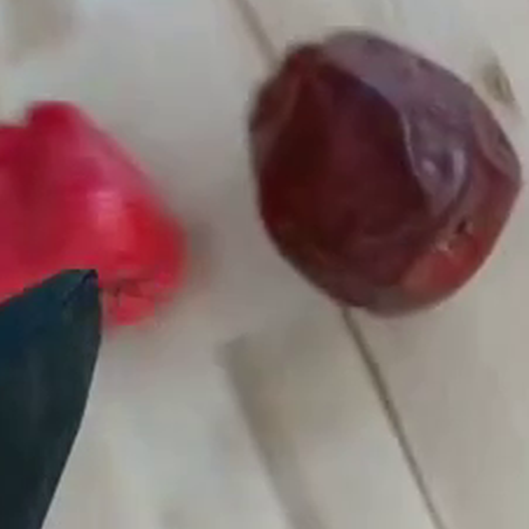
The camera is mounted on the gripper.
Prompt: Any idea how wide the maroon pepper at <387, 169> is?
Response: 8.0 cm

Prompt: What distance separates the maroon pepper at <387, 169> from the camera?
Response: 19.7 cm

